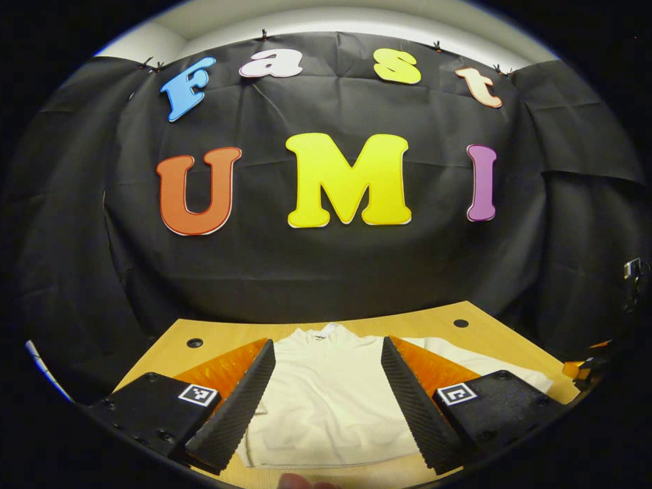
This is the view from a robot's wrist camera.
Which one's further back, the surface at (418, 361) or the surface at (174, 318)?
surface at (174, 318)
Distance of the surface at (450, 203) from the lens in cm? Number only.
58.9
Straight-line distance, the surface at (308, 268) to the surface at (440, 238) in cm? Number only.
41.4
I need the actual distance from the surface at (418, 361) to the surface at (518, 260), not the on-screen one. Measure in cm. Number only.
87.2
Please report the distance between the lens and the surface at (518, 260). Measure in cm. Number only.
62.1
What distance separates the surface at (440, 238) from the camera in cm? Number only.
62.0
